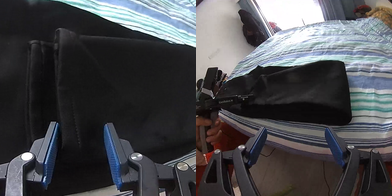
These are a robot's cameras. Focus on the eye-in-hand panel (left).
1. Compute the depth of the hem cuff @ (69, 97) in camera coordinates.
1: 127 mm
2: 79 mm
1: 127 mm
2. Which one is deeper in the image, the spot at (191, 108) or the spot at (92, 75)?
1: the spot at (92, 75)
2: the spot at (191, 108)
2: the spot at (191, 108)
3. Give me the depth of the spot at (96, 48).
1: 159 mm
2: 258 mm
1: 159 mm
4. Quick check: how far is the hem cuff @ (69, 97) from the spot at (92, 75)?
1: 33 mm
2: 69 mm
1: 33 mm
